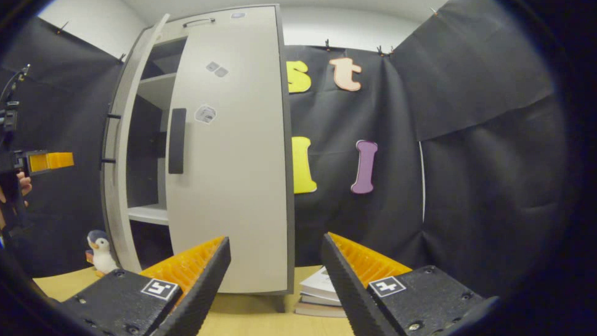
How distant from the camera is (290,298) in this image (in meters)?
0.51

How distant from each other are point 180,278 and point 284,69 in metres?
0.48

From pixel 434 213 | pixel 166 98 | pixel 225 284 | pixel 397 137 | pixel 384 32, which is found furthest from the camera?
pixel 384 32

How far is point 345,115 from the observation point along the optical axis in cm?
92.9

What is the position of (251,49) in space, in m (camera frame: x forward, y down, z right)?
(0.404, -0.344, -0.108)

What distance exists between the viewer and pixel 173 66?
0.54m

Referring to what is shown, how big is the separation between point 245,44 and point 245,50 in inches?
1.11

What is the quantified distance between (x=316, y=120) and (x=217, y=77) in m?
0.60

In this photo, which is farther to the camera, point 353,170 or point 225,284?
point 353,170

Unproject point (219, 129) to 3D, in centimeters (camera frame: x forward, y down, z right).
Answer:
(37.5, -9.0, -16.3)

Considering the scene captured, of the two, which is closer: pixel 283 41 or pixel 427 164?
pixel 283 41

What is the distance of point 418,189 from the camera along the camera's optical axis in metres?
0.88

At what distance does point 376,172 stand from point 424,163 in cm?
27.1

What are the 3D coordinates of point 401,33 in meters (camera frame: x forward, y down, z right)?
(1.074, -1.202, 0.906)

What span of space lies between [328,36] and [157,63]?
1078mm

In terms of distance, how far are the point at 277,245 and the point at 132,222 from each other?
0.49 m

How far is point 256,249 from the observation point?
38.1 cm

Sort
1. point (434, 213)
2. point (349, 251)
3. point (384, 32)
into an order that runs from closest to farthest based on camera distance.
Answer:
point (349, 251) < point (434, 213) < point (384, 32)

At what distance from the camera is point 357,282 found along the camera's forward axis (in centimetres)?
8.4

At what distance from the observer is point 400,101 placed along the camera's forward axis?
911 mm

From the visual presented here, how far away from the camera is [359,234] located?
93.6 centimetres

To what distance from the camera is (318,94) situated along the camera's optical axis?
93.9 centimetres

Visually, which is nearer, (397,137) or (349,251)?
(349,251)
